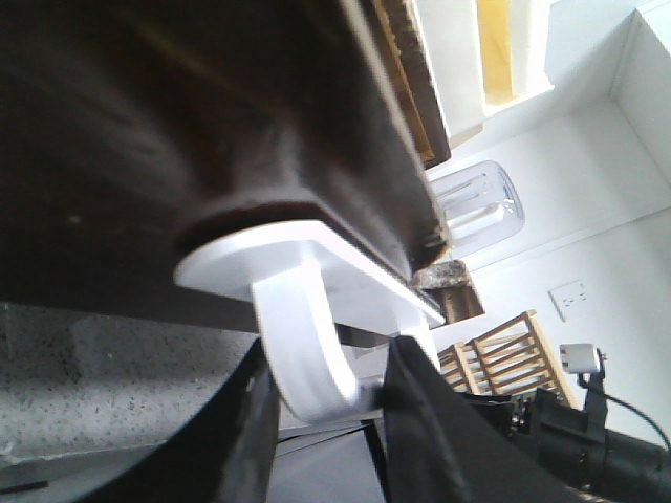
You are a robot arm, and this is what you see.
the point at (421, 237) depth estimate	15.0 centimetres
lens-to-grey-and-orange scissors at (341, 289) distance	no grey-and-orange scissors in this image
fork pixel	fork not visible
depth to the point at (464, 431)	7.9 centimetres
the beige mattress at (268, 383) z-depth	no beige mattress in this image
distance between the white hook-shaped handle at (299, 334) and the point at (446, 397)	2.7 centimetres
